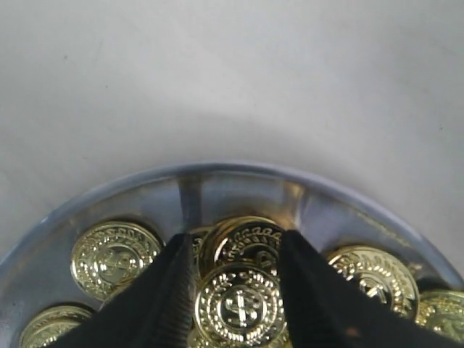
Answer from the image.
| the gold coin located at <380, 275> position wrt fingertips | Right: 5 centimeters, down: 0 centimeters and back: 0 centimeters |
